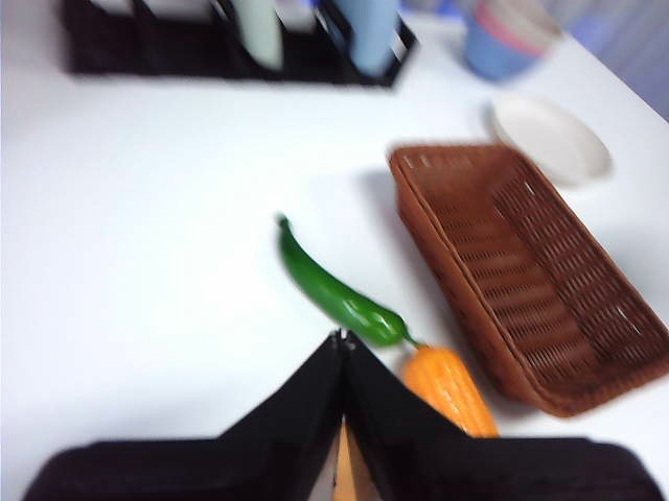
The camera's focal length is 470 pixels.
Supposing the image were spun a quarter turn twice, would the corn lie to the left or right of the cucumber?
left
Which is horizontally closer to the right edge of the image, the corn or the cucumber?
the corn
